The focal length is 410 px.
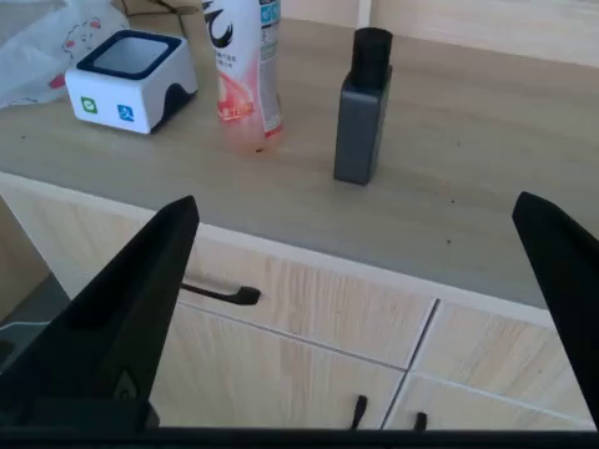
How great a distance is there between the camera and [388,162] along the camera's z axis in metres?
0.43

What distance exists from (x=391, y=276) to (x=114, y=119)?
34.0 centimetres

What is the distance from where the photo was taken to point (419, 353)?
392 millimetres

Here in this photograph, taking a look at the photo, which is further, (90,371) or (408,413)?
(408,413)

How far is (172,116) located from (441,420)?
1.569ft

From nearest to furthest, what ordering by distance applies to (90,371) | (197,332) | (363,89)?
(90,371), (363,89), (197,332)

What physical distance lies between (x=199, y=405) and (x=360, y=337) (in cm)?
34.6

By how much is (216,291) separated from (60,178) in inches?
7.70

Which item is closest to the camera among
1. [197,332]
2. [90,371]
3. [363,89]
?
[90,371]

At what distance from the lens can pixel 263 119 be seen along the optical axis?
403 millimetres

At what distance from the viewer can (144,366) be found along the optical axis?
0.302ft

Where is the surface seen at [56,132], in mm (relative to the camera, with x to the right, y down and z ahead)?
(-274, -104, 480)

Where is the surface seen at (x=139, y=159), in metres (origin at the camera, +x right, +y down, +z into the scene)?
(-0.170, -0.070, 0.446)

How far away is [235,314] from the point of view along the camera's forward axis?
42.1 centimetres

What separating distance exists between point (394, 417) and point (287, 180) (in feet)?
1.02

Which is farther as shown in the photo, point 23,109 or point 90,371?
point 23,109

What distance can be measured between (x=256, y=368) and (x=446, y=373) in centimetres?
21.5

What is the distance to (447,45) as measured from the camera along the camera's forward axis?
604 mm

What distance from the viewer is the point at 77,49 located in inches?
20.24

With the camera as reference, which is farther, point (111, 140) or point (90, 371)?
point (111, 140)

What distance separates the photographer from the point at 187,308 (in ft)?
1.45

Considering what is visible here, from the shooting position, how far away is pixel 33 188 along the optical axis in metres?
0.43

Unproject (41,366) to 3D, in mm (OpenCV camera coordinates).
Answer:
(-44, 24, 73)
